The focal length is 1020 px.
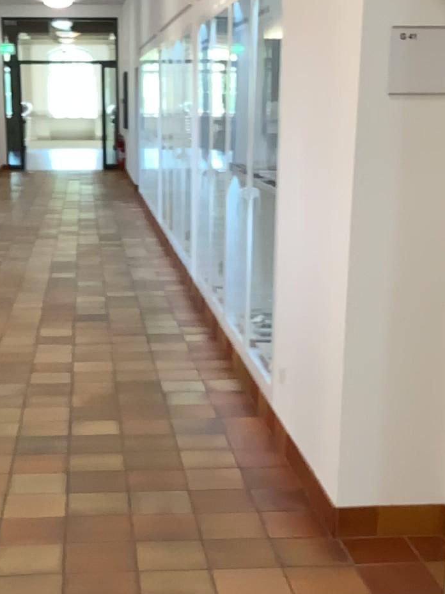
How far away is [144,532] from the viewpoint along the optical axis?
3806mm

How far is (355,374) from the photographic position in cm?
369

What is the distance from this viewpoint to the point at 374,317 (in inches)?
144

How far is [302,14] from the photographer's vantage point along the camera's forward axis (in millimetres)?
4266

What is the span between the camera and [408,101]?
11.6 ft

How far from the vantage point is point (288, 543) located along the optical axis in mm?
3743

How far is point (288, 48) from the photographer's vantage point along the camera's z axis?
14.8 feet

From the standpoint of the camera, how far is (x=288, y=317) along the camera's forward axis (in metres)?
4.49

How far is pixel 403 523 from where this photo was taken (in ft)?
12.7
